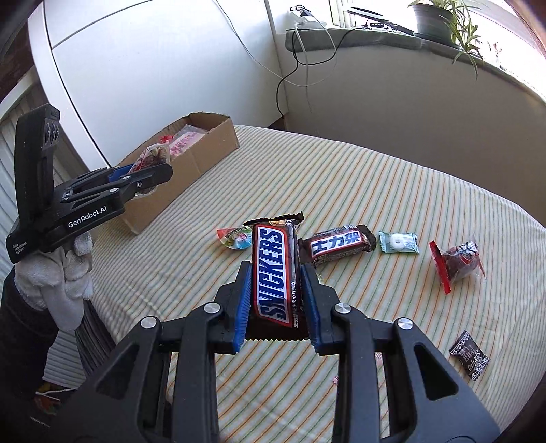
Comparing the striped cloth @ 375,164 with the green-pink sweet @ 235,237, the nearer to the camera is the green-pink sweet.
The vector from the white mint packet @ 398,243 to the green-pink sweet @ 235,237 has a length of 18 centimetres.
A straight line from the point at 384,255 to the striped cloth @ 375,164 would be 15 centimetres long.
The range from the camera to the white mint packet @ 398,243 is 19 centimetres.
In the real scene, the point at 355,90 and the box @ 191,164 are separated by 50 centimetres, point to point.
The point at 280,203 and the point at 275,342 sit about 17 centimetres from each other.
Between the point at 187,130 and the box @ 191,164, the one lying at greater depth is the point at 187,130.
